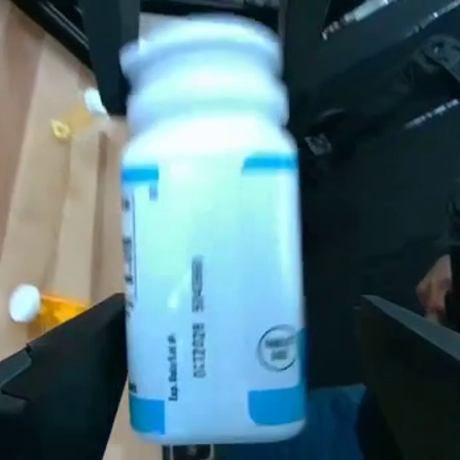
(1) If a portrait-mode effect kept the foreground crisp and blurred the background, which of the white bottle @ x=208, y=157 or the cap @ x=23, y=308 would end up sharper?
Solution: the white bottle
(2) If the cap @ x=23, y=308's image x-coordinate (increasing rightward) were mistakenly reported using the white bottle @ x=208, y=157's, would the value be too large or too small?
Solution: too large
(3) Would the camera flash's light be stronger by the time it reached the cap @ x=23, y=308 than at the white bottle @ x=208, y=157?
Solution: no
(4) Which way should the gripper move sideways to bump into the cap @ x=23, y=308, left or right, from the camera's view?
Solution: left
